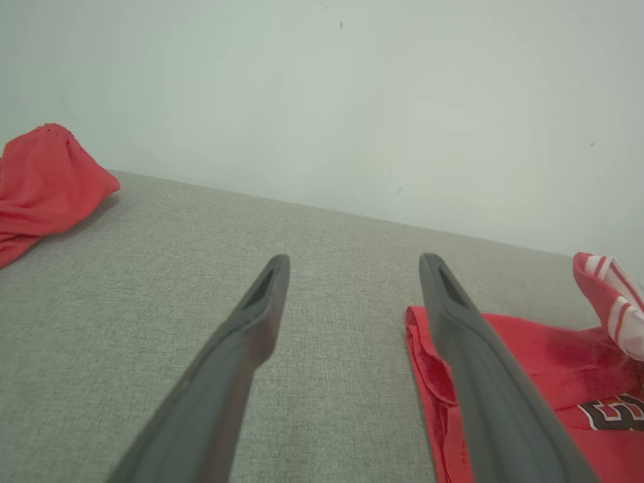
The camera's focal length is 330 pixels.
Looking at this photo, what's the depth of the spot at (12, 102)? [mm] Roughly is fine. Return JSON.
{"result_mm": 565}
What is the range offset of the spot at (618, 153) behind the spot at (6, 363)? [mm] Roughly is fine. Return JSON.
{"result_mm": 453}
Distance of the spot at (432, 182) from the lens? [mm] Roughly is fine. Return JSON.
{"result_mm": 659}
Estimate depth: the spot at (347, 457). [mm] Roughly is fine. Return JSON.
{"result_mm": 178}
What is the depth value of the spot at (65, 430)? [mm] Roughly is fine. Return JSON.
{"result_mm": 164}
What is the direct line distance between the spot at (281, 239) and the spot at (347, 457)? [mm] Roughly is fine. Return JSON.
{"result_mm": 222}
